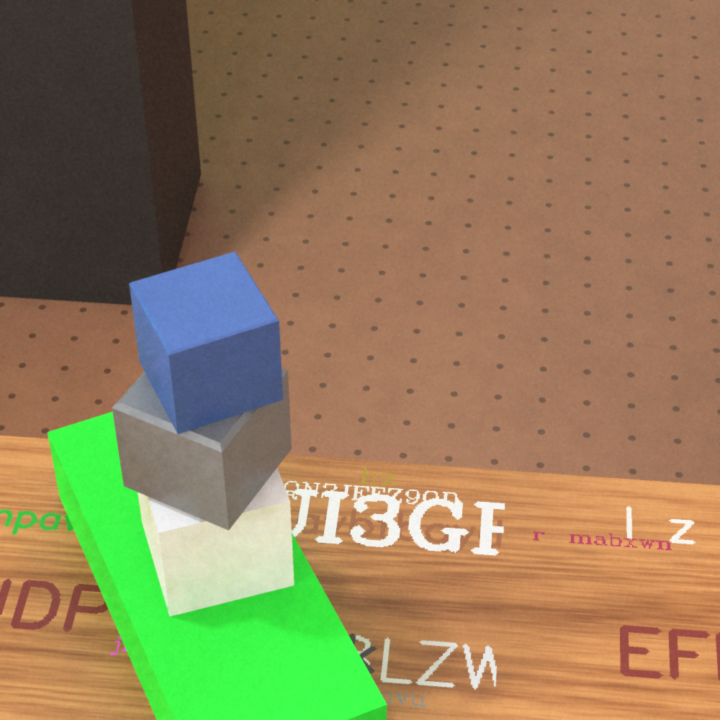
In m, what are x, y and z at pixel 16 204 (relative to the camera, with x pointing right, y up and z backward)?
(-0.374, 0.169, -1.882)

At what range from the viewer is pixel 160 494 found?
16.83 inches

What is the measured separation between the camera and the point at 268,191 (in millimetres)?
2123

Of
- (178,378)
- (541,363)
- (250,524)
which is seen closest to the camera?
(178,378)

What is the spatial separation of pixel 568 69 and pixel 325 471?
1.86m

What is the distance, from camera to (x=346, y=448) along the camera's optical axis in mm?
1814

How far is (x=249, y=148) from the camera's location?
7.168 feet

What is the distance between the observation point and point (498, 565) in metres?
0.49

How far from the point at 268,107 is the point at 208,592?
184.5cm

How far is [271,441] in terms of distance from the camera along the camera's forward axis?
42.9 cm

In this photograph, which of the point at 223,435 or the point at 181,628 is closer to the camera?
the point at 223,435

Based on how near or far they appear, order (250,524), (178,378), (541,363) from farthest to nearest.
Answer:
(541,363) → (250,524) → (178,378)

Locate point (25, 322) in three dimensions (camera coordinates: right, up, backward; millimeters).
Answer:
(-378, 42, -1955)

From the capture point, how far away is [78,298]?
77.60 inches

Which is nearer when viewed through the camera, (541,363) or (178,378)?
(178,378)

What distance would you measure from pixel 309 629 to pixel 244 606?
19mm

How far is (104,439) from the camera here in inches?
19.41

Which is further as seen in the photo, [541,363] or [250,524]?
[541,363]

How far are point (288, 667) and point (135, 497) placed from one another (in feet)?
0.24

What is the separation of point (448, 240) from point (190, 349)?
1.68 metres

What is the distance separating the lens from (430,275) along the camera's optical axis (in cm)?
201.0

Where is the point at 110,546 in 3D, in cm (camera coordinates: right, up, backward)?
(-6.7, -5.0, -46.5)

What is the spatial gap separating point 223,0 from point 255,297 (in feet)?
6.88
